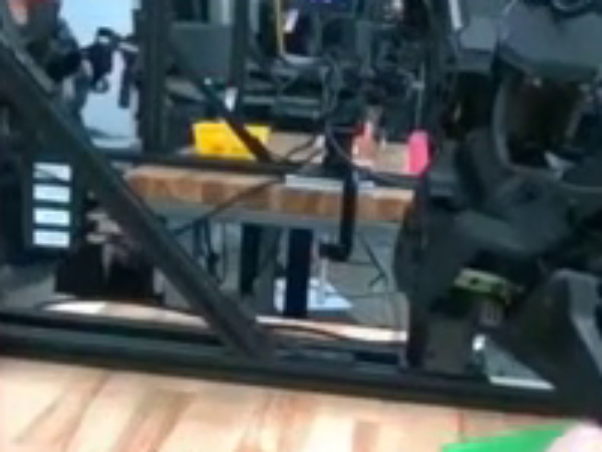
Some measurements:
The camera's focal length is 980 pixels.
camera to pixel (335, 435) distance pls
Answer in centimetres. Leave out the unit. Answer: 63.7
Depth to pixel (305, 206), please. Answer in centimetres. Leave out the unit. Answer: 171.0
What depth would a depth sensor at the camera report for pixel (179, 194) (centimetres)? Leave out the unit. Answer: 178.2
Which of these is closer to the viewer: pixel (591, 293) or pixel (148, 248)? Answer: pixel (591, 293)
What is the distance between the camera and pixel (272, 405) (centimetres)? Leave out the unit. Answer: 68.7
